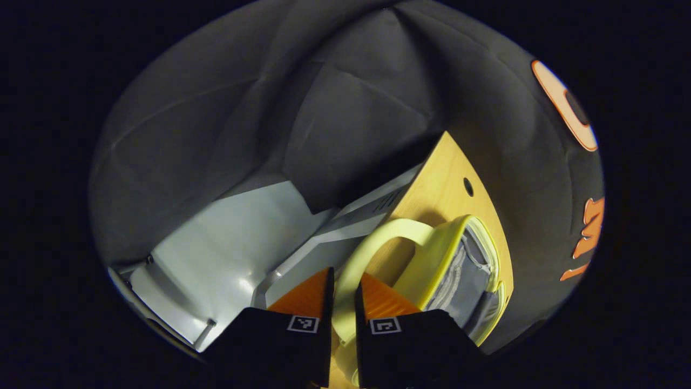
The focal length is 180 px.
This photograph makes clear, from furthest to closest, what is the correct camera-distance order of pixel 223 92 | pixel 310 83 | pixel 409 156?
1. pixel 409 156
2. pixel 310 83
3. pixel 223 92

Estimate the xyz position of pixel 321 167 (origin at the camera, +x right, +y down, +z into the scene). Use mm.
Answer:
(-101, -141, 709)

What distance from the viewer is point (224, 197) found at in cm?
64.2

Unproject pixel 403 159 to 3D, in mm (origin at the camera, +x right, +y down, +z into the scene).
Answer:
(219, -164, 614)

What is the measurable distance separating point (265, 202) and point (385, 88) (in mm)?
737

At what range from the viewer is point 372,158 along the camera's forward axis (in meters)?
0.636

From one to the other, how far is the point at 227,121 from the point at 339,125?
0.365 m

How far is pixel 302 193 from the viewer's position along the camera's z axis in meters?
0.872

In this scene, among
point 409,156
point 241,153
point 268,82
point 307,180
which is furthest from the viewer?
point 307,180

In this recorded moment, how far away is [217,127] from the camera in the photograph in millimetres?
301

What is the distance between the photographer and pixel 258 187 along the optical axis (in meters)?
0.759

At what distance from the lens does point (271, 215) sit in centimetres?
77.1

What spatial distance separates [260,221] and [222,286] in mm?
413

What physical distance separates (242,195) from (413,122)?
0.802 meters

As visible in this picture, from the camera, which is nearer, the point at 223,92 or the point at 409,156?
the point at 223,92

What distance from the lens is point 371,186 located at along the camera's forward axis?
29.53 inches

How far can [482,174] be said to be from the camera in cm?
46.6

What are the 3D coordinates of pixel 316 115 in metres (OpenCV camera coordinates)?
(-0.100, -0.315, 0.520)

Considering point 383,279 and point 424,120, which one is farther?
point 424,120

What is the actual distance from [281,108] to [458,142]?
578 mm

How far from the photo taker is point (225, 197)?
2.114 ft

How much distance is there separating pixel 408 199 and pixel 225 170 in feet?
1.857

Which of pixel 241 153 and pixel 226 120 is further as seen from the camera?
pixel 241 153
